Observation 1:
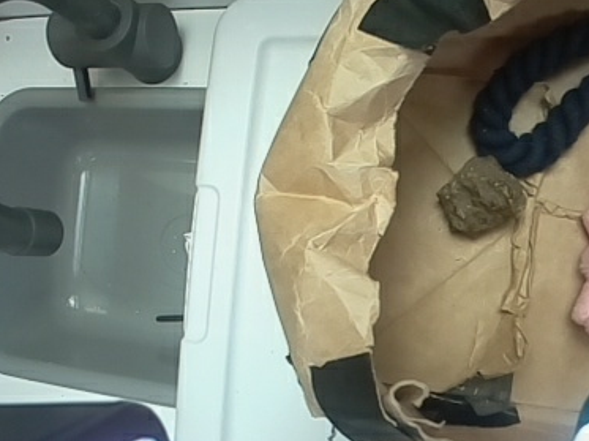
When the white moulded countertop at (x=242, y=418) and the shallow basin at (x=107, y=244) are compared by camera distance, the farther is the shallow basin.
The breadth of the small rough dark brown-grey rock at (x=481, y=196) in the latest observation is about 3.6cm.
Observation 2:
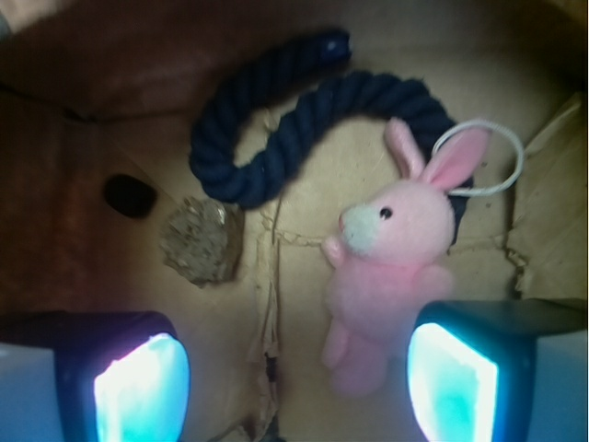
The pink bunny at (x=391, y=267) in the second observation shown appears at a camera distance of 10.3cm.
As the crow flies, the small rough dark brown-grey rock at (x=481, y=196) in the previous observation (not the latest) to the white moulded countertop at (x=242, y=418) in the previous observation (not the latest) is 16.4cm.
